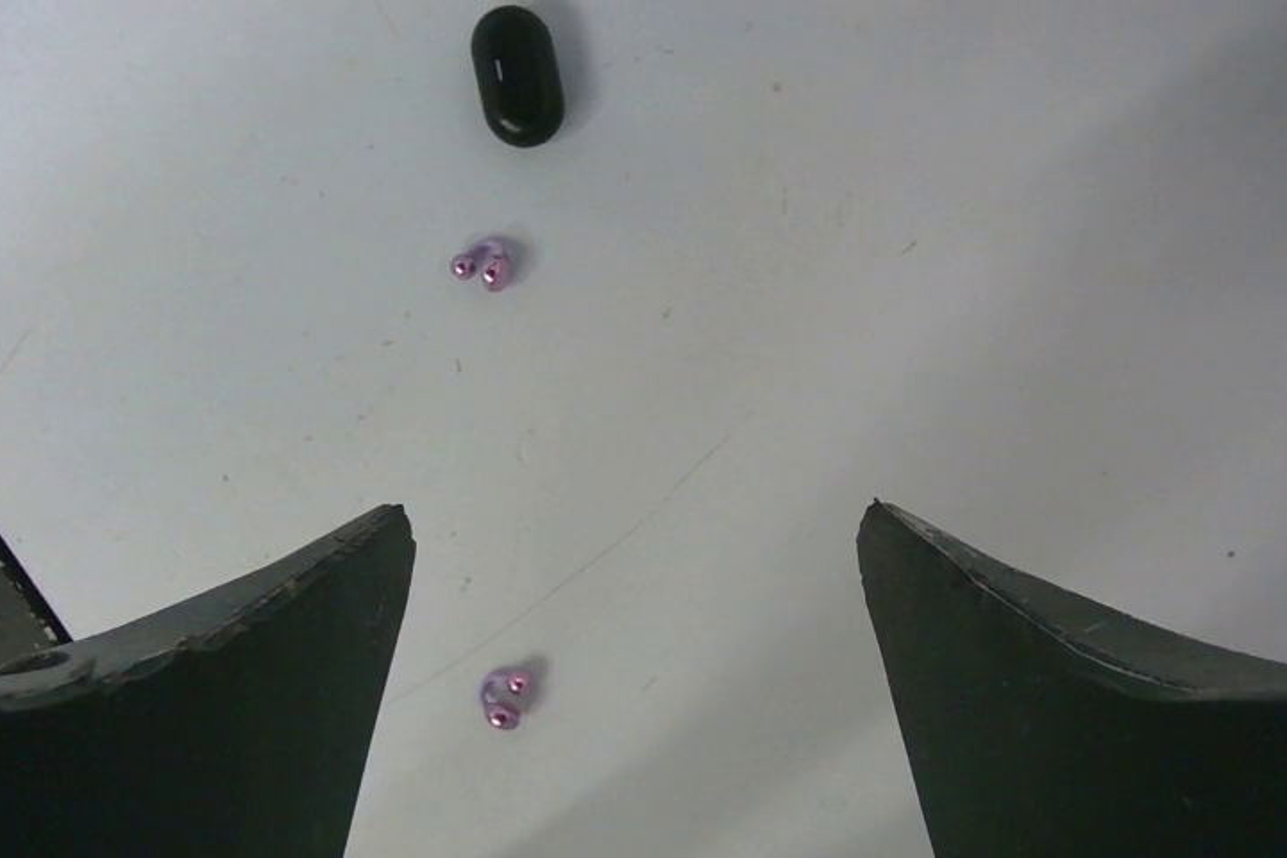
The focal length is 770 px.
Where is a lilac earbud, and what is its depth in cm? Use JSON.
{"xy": [506, 683], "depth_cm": 38.7}
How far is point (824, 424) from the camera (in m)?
0.390
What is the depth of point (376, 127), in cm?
38.3
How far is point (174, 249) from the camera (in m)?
0.384
